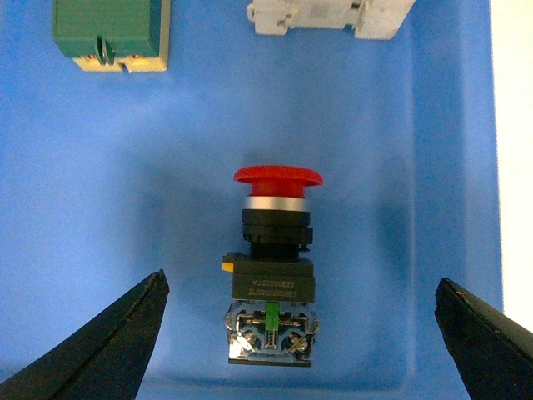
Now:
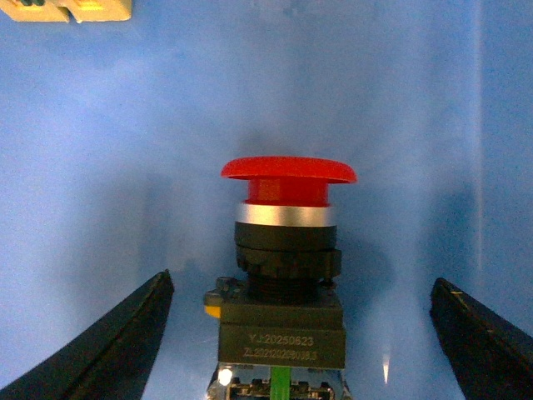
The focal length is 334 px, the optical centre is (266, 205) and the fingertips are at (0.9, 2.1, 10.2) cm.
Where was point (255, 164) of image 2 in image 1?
[256, 170]
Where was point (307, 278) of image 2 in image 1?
[290, 244]
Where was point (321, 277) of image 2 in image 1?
[300, 244]
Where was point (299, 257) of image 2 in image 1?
[285, 229]
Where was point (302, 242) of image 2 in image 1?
[287, 220]
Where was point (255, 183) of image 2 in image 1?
[256, 183]
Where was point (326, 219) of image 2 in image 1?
[303, 206]
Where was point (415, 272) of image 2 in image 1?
[367, 251]
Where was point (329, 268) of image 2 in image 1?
[304, 237]
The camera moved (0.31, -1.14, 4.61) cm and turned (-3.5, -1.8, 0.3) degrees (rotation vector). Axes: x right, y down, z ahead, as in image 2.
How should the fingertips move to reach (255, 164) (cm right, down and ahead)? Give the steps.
In image 1: (256, 170)
Lens distortion: small
Without the rotation = (256, 170) rotated by (3.5, 1.8, -0.3) degrees = (266, 149)
Shift in y = 149 - 164 = -15 px
Pixels from centre = 149 - 205 = -56 px
Depth = (focal length * move down - pixels from centre * move ahead) / shift = (334 * (-1.14) - (-56) * 4.61) / (-15) = (-380.76 - (-258.16)) / (-15) = -122.6 / (-15) = 8.2 cm
Right of the camera = (x - centre x) * depth / focal length = (255 - 266) * 8.2 / 334 = -0.3 cm
Down from the camera = (y - centre y) * depth / focal length = (164 - 205) * 8.2 / 334 = -1.0 cm
Offset = (right, down, depth) - fingertips = (-0.3, -1.0, 8.2) - (0.9, 2.1, 10.2) = (-1.2, -3.1, -2.0) cm
Would the fingertips close on that exact spot? no
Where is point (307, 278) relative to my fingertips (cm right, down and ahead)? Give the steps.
In image 1: (290, 244)
Lens distortion: small
Without the rotation = (290, 244) rotated by (3.5, 1.8, -0.3) degrees = (301, 223)
Shift in y = 223 - 278 = -55 px
Pixels from centre = 223 - 205 = 18 px
Depth = (focal length * move down - pixels from centre * move ahead) / shift = (334 * (-1.14) - 18 * 4.61) / (-55) = (-380.76 - 82.98) / (-55) = -463.74 / (-55) = 8.4 cm
Right of the camera = (x - centre x) * depth / focal length = (307 - 266) * 8.4 / 334 = 1.0 cm
Down from the camera = (y - centre y) * depth / focal length = (278 - 205) * 8.4 / 334 = 1.8 cm
Offset = (right, down, depth) - fingertips = (1.0, 1.8, 8.4) - (0.9, 2.1, 10.2) = (0.1, -0.3, -1.8) cm
Would the fingertips close on that exact spot? maybe
